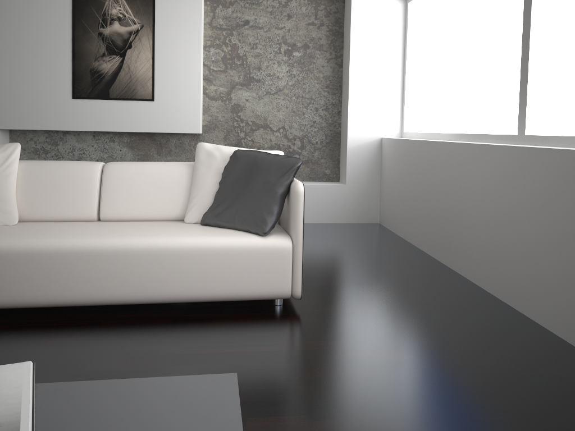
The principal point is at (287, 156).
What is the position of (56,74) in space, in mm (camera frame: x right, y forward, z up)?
(-2134, 4576, 753)

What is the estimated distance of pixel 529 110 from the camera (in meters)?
2.92

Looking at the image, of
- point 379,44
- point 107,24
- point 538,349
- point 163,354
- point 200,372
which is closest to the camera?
point 200,372

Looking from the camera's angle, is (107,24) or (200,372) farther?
(107,24)

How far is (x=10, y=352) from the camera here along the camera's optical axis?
2005 millimetres

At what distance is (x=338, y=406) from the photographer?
167 cm

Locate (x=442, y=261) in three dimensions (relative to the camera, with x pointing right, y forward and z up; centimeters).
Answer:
(111, 355, -76)

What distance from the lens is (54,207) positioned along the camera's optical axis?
2847 mm

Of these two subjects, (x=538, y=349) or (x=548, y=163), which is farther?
(x=548, y=163)

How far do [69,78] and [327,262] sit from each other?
295 cm

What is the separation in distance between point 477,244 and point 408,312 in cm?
78

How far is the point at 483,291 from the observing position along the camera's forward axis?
9.59ft

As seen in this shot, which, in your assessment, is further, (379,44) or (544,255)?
(379,44)

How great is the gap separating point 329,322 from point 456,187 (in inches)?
57.5

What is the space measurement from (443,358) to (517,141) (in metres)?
1.54

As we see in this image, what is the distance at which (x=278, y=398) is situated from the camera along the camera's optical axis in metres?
1.71

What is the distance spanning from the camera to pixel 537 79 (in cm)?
292

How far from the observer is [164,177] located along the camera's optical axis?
2998 mm

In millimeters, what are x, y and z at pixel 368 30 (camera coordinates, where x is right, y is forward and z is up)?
(805, 4904, 1252)

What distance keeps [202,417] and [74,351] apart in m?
1.23

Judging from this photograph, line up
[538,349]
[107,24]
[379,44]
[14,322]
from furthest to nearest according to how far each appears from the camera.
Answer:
[379,44] → [107,24] → [14,322] → [538,349]

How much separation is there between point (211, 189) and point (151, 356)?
3.62ft

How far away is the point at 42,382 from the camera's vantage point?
1.78 metres
